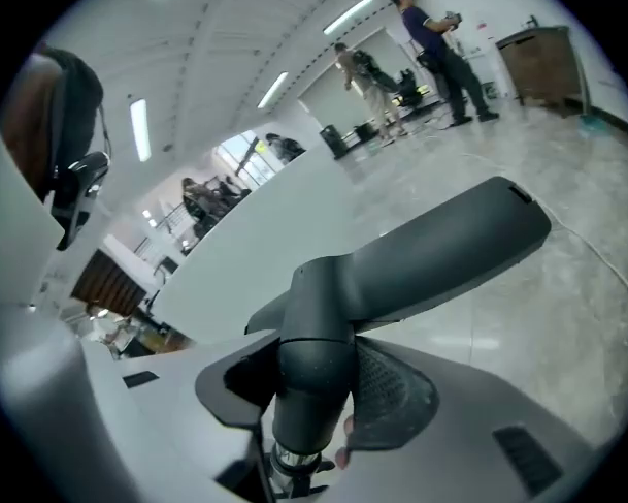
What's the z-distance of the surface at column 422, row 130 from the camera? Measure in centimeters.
~159.4 cm
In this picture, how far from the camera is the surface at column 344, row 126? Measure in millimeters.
~4115 mm
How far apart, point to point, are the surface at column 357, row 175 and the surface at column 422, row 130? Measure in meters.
~1.228 m
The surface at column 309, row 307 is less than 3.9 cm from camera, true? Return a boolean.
false
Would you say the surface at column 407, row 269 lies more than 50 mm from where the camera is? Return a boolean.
true
